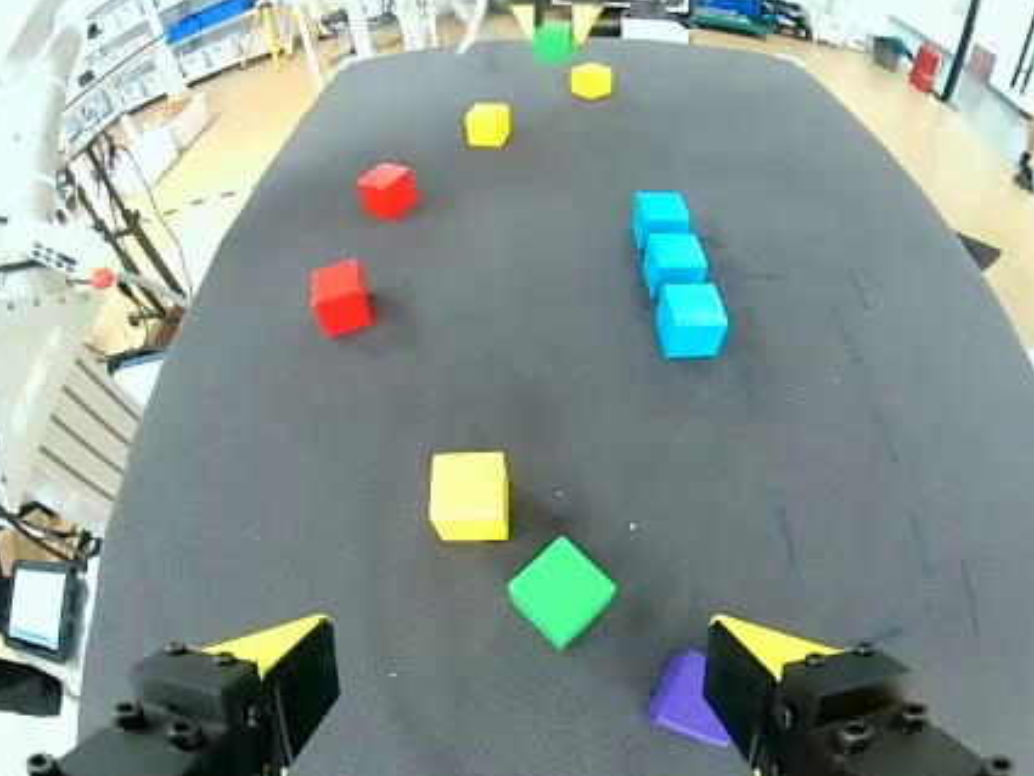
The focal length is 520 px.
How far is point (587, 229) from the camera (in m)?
0.332
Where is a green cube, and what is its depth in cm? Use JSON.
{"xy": [563, 589], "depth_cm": 18.7}
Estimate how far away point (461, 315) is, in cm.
29.6
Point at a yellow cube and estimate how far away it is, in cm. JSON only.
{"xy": [465, 480], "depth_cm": 21.0}
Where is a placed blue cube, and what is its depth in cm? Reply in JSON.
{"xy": [660, 212], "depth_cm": 29.5}
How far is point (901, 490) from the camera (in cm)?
23.0
